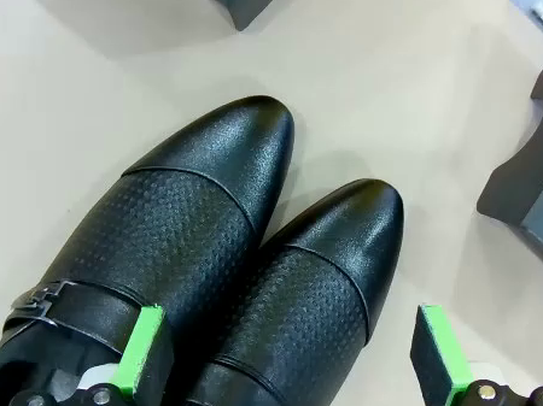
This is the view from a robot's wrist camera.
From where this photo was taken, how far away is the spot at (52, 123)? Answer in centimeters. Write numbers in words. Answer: twenty-five centimetres
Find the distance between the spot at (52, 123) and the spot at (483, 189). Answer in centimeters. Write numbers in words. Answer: thirty centimetres
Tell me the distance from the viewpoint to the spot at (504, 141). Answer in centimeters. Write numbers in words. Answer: thirty centimetres
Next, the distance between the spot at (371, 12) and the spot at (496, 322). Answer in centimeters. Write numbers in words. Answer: twenty-five centimetres
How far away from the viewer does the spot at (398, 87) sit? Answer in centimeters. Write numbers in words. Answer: twenty-nine centimetres
